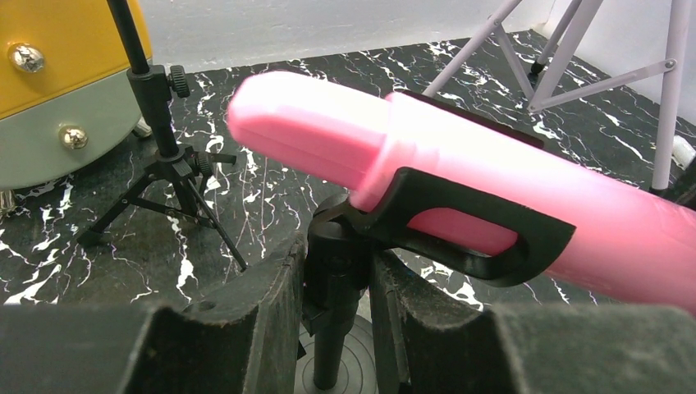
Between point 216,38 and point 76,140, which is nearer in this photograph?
point 76,140

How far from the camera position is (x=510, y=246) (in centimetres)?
8.9

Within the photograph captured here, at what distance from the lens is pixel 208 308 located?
0.07 metres

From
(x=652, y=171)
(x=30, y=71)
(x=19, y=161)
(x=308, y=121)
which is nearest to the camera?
(x=308, y=121)

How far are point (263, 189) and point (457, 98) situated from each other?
33.3 centimetres

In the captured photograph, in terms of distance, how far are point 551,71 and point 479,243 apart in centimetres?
44.7

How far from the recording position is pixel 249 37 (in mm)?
559

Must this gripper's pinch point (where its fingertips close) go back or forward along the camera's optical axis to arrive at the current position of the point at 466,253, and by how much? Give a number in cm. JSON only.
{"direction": "back", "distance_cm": 5.6}

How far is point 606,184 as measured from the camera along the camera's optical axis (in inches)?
3.49

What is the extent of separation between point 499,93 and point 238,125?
1.843 ft

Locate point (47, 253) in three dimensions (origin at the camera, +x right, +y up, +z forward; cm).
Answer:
(-26.5, -4.8, 31.6)

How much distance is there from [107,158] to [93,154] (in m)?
0.04

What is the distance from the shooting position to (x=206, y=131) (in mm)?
445

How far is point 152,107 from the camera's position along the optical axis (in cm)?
24.3

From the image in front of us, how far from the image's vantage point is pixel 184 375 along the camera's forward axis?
3.9 centimetres

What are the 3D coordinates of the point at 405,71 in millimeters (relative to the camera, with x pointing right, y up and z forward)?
(105, 211, 580)

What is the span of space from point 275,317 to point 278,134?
4.0 cm

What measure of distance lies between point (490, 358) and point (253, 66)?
0.60m

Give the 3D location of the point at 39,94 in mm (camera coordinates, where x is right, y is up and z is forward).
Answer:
(-261, 91, 303)

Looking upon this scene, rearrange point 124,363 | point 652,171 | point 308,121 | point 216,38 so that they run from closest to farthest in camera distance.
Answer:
point 124,363
point 308,121
point 652,171
point 216,38

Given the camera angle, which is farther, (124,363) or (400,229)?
(400,229)

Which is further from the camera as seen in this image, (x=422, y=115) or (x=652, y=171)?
(x=652, y=171)

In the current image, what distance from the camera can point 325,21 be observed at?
587 millimetres

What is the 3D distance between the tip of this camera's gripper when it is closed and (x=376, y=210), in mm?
66

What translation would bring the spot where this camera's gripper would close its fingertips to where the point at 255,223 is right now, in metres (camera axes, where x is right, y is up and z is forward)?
(-0.083, -0.005, 0.202)

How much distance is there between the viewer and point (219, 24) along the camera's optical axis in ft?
1.75

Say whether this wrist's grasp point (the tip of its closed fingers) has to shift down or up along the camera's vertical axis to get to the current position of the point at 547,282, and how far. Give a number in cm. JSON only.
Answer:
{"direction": "down", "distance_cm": 5.8}
